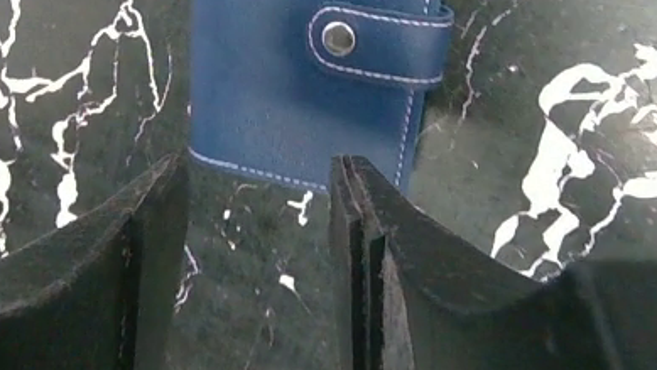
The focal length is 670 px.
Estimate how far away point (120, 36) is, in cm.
23.6
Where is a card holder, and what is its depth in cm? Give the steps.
Location: (320, 19)
Endpoints: (194, 7), (452, 22)
Span in the image = √((452 − 194)² + (22 − 7)²) = 258 px
Real span ≈ 7.7 cm
Distance = focal length × real span / span in the image = 670 × 7.7 / 258 = 20.0 cm
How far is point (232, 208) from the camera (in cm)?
24.6
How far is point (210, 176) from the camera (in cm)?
24.4
